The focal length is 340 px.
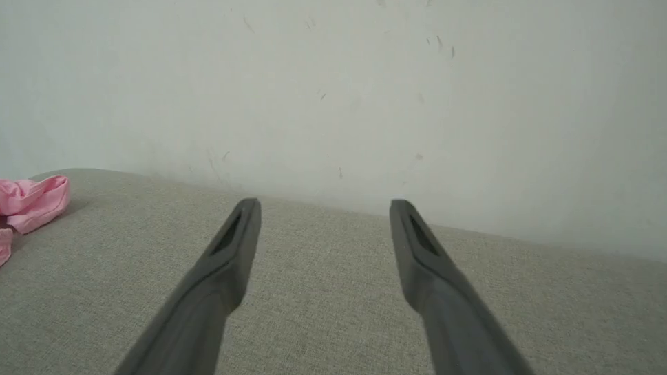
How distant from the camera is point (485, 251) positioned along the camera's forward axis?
39.0 cm

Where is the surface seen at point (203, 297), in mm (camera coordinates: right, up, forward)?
(-28, -24, 75)

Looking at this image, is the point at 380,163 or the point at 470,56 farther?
the point at 380,163

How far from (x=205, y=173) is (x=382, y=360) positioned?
52.1 centimetres

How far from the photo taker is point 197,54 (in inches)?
20.81

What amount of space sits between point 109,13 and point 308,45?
1.211ft

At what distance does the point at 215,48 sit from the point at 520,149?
0.464 metres

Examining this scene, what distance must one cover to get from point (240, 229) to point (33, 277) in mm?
358

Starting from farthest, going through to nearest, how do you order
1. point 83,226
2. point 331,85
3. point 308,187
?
point 308,187, point 331,85, point 83,226

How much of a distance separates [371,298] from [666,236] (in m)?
0.410

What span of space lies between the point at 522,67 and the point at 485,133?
0.091 meters

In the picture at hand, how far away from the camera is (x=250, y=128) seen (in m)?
0.571

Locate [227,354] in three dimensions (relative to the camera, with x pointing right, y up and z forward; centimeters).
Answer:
(-7.9, -12.4, 25.9)

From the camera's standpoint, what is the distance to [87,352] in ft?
0.843

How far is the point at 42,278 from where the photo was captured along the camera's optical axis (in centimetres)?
32.1

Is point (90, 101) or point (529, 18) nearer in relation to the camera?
point (529, 18)

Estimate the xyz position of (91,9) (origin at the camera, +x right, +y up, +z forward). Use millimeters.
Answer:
(-423, 309, 555)

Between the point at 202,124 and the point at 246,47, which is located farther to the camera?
the point at 202,124

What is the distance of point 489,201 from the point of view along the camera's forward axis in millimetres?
494

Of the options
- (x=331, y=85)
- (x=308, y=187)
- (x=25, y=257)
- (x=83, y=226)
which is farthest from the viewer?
(x=308, y=187)

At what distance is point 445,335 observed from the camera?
69mm

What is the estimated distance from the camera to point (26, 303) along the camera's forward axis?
0.964ft

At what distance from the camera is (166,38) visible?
20.99 inches
